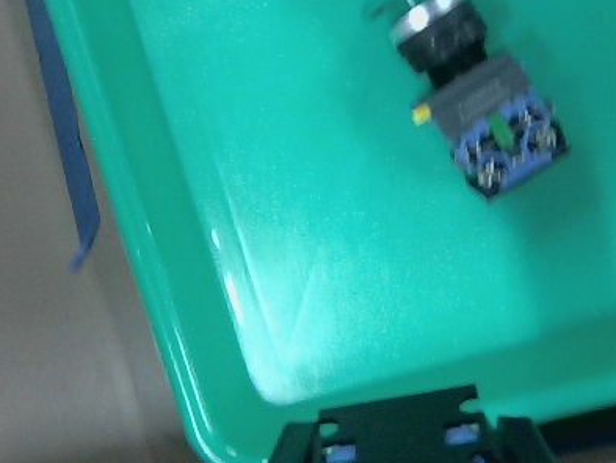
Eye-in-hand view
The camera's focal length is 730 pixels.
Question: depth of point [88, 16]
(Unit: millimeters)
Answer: 258 millimeters

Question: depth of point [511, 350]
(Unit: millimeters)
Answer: 272 millimeters

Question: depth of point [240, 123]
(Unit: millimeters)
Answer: 275 millimeters

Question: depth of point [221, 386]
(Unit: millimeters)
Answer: 278 millimeters

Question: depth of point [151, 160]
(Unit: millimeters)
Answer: 269 millimeters

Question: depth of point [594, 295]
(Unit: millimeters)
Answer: 268 millimeters

